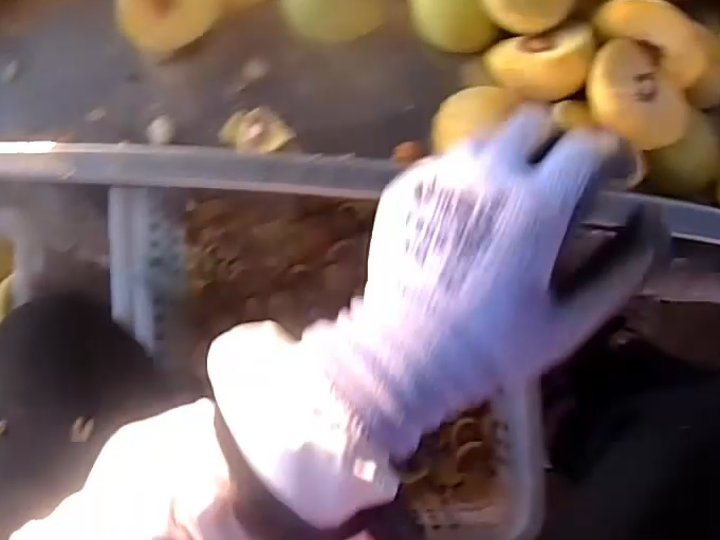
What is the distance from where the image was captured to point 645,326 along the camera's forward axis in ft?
2.40

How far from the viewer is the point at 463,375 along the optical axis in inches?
9.00

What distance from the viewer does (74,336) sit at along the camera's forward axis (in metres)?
0.42

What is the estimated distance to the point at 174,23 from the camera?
0.40 m

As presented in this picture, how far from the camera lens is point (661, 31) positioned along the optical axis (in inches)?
14.04

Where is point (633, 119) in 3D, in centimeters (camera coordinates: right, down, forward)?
(15.9, -8.7, 34.3)

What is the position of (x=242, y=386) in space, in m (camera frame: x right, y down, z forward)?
(-0.044, 0.044, 0.240)

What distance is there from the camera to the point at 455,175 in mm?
236

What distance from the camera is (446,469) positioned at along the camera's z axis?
62.1 cm

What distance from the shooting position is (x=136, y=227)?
0.55 metres

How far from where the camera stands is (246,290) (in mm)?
677
